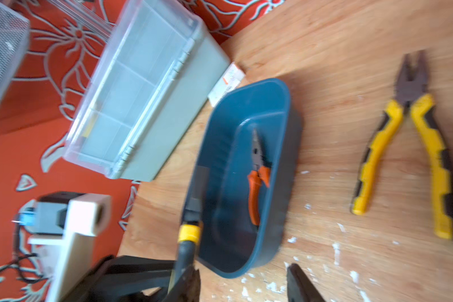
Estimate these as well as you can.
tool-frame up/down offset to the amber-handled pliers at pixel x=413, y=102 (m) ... 0.057 up
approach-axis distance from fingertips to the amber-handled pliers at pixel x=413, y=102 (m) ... 0.133
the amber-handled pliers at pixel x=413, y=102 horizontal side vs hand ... right
